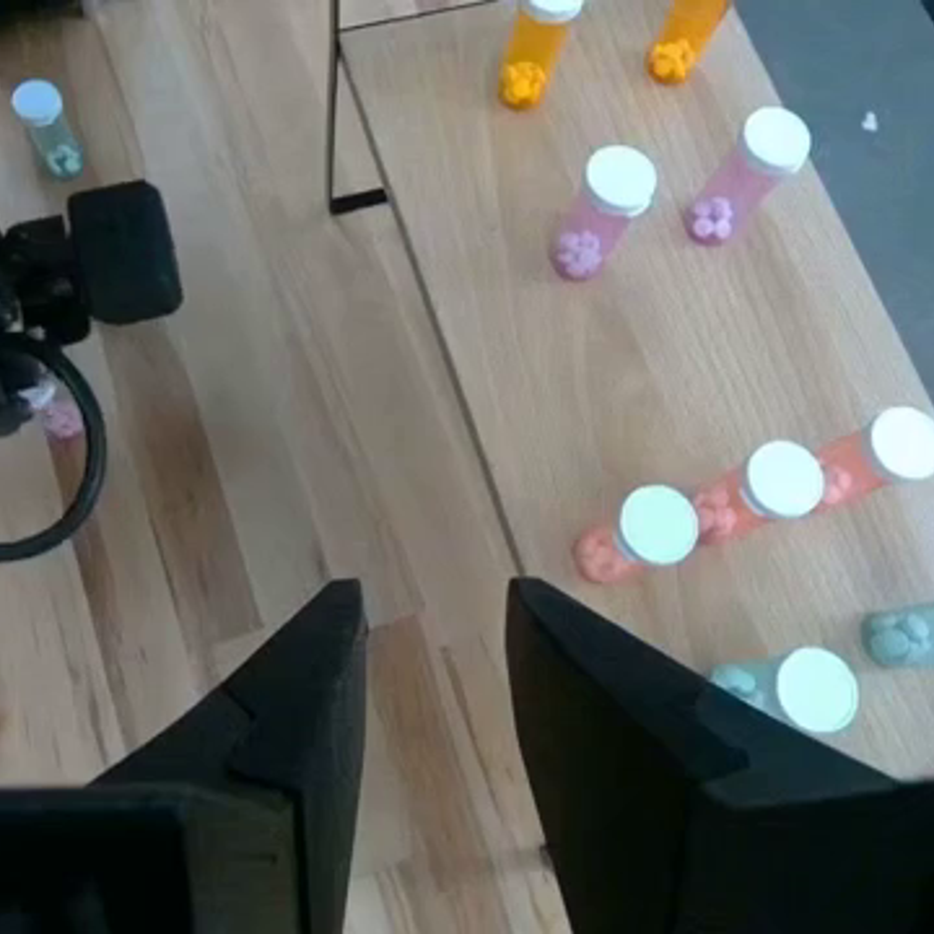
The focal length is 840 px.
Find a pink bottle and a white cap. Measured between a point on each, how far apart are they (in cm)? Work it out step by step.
Pink bottle: at (771, 151), depth ~ 32.1 cm
White cap: at (621, 177), depth ~ 31.2 cm
Difference in the image plane ~ 6.2 cm
Depth difference = 32.1 - 31.2 = 0.9 cm
Straight-line distance = sqrt(difference in the image plane**2 + depth difference**2) = sqrt(6.2**2 + 0.9**2) = 6.3 cm
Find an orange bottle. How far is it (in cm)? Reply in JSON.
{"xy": [683, 53], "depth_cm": 38.7}
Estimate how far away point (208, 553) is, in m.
0.474
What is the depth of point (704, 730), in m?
0.066
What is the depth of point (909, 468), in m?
0.290
